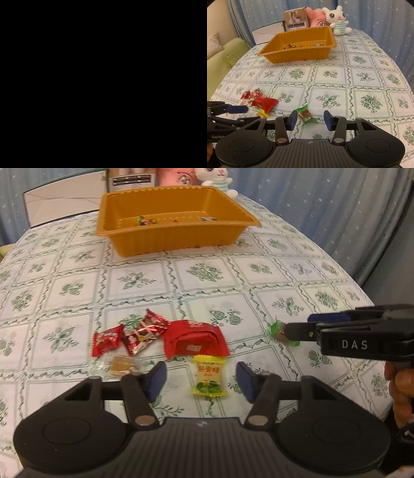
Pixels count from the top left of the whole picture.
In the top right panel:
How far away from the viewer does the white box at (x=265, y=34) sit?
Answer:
53.2 cm
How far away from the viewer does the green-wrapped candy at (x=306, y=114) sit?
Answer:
17.7 cm
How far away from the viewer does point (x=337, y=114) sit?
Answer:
18.2 cm
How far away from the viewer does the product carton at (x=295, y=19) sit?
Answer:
45.5 cm
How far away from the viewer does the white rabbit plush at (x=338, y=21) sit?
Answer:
40.8 cm
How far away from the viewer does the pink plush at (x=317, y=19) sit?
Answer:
45.1 cm
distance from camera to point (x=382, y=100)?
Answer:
17.9 cm
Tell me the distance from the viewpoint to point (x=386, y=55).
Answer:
29.3 cm
